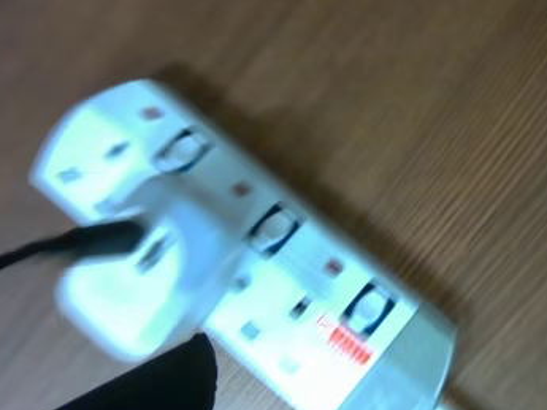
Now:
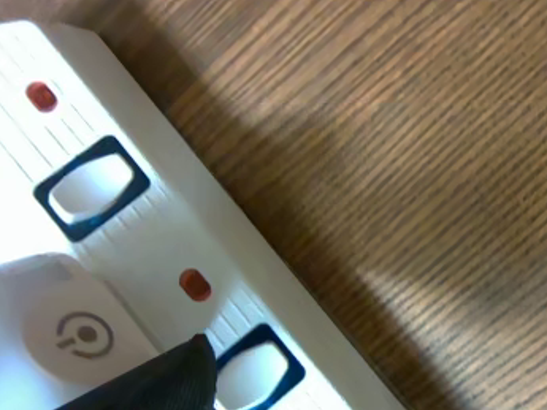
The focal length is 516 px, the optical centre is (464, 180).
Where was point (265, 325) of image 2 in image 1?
[278, 204]
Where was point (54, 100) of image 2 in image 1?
[159, 114]
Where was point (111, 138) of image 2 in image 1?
[186, 129]
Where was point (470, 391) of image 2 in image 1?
[389, 231]
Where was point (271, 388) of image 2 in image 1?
[286, 233]
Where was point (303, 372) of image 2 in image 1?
[300, 223]
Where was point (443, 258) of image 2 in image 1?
[363, 164]
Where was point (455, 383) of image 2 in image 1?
[381, 229]
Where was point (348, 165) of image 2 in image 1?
[308, 127]
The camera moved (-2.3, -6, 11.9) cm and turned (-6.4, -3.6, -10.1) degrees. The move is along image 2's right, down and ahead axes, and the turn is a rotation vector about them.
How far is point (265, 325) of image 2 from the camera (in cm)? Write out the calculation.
Match in image 1: (278, 204)
Lens distortion: small
Corrected for the turn = (278, 204) rotated by (6.4, 3.6, 10.1) degrees = (317, 117)
Disparity in y = 117 - 325 = -208 px
Pixels from centre = 117 - 180 = -63 px
Depth = (focal length × move down - pixels from centre × move ahead) / disparity = (516 × (-6) - (-63) × 11.9) / (-208) = (-3096 - (-749.7)) / (-208) = -2346.3 / (-208) = 11.3 cm
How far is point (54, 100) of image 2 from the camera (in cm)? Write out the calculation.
Match in image 1: (159, 114)
Lens distortion: small
Corrected for the turn = (159, 114) rotated by (6.4, 3.6, 10.1) degrees = (215, 8)
Disparity in x = 215 - 54 = 161 px
Pixels from centre = 215 - 464 = -249 px
Depth = (focal length × move right - pixels from centre × move ahead) / disparity = (516 × (-2.3) - (-249) × 11.9) / 161 = (-1186.8 - (-2963.1)) / 161 = 1776.3 / 161 = 11.0 cm
